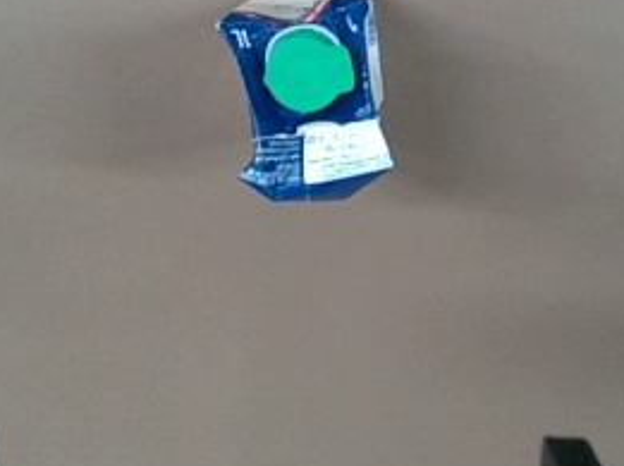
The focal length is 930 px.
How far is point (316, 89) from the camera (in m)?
0.355
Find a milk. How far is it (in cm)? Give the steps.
Pixel: (309, 94)
Opposite edges: (250, 101), (381, 87)
Apparent span = √((381 − 250)² + (101 − 87)²) = 132 px
True span ≈ 5.1 cm
Distance from the camera = focal length × true span / apparent span = 930 × 5.1 / 132 = 35.9 cm
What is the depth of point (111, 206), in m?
0.576
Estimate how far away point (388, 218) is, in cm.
56.9
